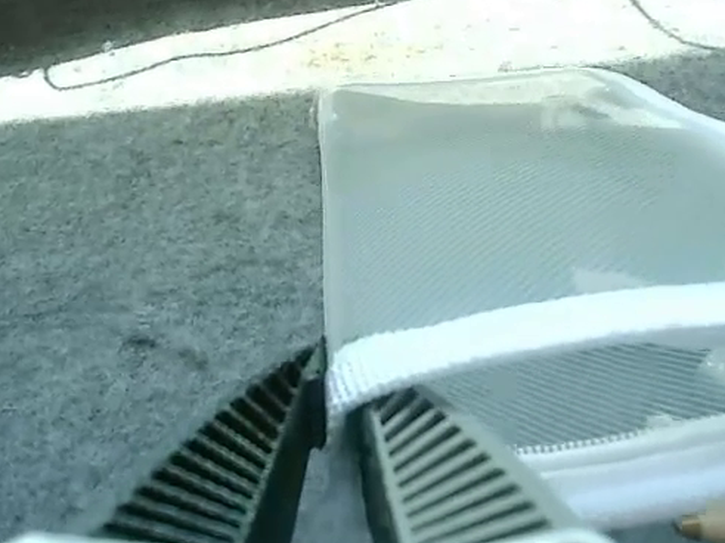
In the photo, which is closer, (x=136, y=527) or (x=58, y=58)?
(x=136, y=527)

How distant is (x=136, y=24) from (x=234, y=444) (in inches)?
13.46

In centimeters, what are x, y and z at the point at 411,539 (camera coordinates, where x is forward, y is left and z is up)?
(8.4, -0.6, -3.3)

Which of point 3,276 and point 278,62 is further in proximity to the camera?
point 278,62

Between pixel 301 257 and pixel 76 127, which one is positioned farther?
pixel 76 127

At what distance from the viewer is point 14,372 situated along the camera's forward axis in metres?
0.26

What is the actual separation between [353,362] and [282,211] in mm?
171

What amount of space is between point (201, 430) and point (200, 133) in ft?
0.80

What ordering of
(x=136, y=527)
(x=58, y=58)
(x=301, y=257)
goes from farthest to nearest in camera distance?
1. (x=58, y=58)
2. (x=301, y=257)
3. (x=136, y=527)

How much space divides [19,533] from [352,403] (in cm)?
17.1

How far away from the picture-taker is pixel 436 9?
34.8 cm

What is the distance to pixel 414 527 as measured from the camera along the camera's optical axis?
0.09 meters

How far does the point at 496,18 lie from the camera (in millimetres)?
337

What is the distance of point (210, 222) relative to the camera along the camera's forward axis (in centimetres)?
28.9

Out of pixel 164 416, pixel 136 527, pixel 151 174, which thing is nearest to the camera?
pixel 136 527

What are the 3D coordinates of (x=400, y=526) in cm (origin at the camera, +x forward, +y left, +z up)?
(8.6, -0.5, -3.3)

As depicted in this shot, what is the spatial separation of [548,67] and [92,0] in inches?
10.69

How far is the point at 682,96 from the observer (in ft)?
0.96

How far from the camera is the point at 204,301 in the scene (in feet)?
0.88

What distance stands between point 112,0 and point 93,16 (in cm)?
1.7

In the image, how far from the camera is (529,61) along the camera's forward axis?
1.038ft

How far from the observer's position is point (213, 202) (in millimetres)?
295

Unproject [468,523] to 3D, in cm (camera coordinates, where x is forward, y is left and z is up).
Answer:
(8.6, -1.3, -3.2)
